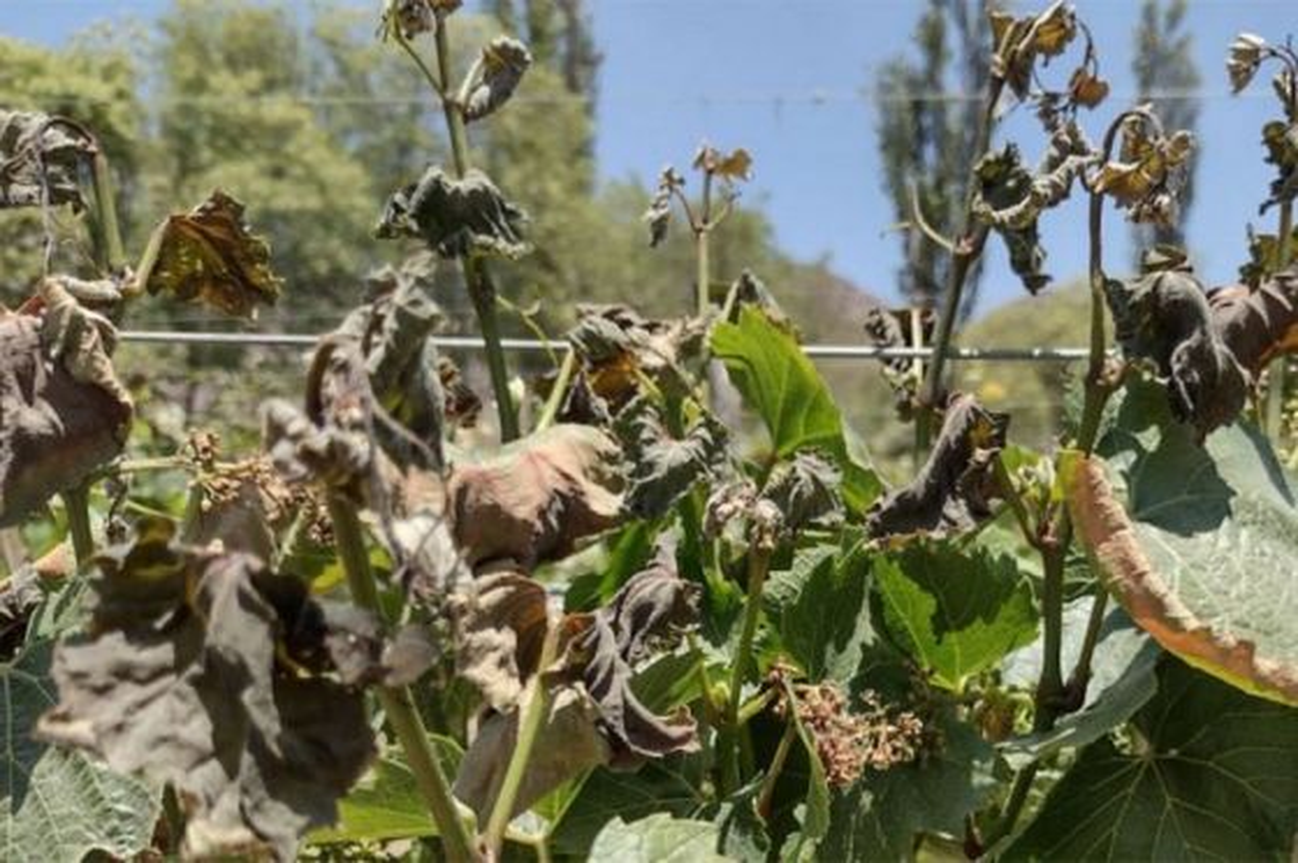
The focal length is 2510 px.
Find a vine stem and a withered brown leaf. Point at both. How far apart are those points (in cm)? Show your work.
Vine stem: pixel (1065, 527), depth ≈ 126.7 cm
Withered brown leaf: pixel (536, 497), depth ≈ 116.8 cm
Difference across the image ≈ 26.3 cm
Depth difference = 126.7 - 116.8 = 9.9 cm
Straight-line distance = √(difference across the image² + depth difference²) = √(26.3² + 9.9²) = 28.1 cm
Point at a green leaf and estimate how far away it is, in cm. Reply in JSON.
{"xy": [791, 397], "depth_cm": 145.3}
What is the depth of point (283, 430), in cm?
89.9
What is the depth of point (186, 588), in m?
0.95
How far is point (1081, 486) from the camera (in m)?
1.22
